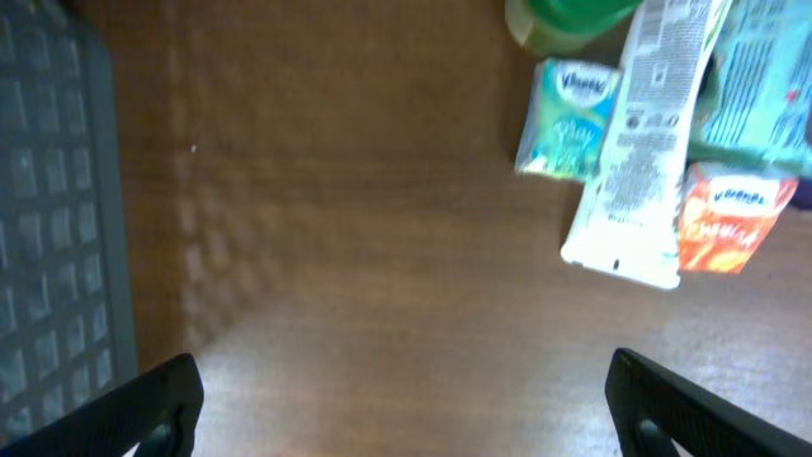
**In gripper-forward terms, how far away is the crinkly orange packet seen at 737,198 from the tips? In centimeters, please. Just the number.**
16.4

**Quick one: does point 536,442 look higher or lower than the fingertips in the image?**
Lower

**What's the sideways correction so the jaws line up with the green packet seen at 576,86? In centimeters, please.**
10.8 to the right

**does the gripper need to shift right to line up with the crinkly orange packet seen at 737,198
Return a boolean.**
True

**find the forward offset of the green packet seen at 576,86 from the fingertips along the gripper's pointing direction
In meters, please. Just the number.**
0.204

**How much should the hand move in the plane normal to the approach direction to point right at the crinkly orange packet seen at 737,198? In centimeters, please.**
20.4 to the right, 2.1 down

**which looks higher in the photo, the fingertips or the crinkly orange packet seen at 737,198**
The crinkly orange packet seen at 737,198

